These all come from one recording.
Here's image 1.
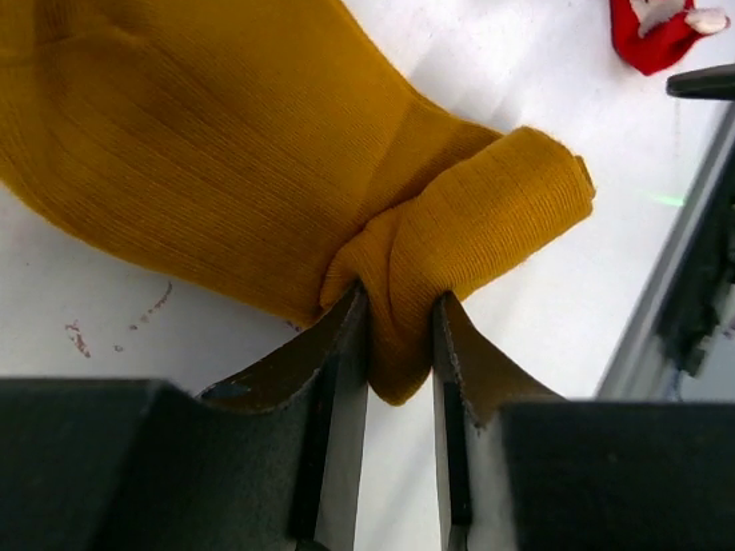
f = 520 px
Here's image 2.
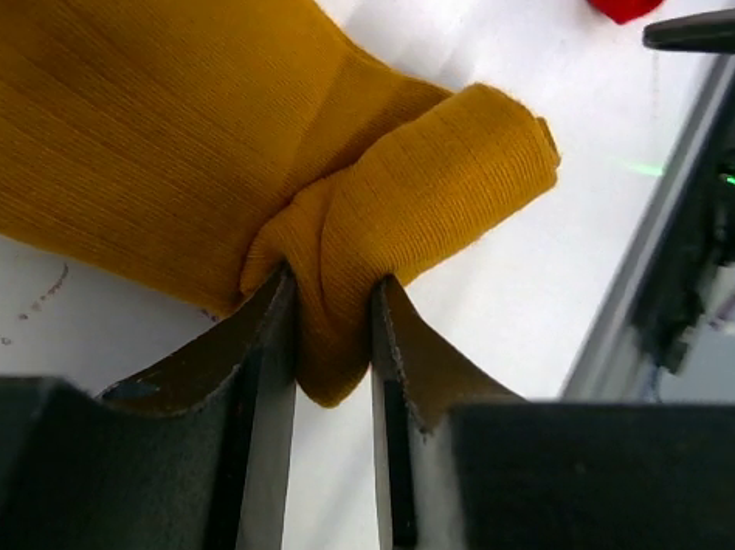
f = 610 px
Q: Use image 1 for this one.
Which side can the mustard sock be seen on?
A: Left
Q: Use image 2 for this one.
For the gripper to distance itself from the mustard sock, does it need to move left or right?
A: Right
